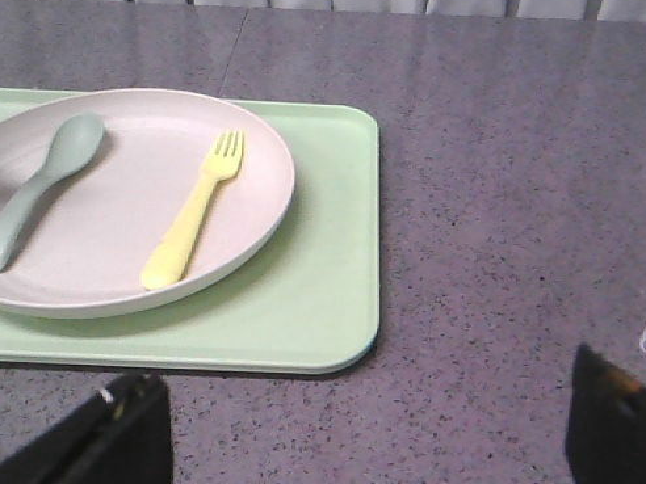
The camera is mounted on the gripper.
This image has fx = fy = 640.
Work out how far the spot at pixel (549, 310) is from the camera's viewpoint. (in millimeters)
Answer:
approximately 368 mm
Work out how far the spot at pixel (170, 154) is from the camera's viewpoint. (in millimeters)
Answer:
approximately 476 mm
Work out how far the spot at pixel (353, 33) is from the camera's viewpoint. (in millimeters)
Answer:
approximately 646 mm
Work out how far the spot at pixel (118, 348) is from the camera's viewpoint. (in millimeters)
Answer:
approximately 345 mm
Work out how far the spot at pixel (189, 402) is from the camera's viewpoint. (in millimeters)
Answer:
approximately 322 mm
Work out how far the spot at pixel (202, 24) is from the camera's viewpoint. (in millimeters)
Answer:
approximately 651 mm
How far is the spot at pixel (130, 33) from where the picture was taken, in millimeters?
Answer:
approximately 633 mm
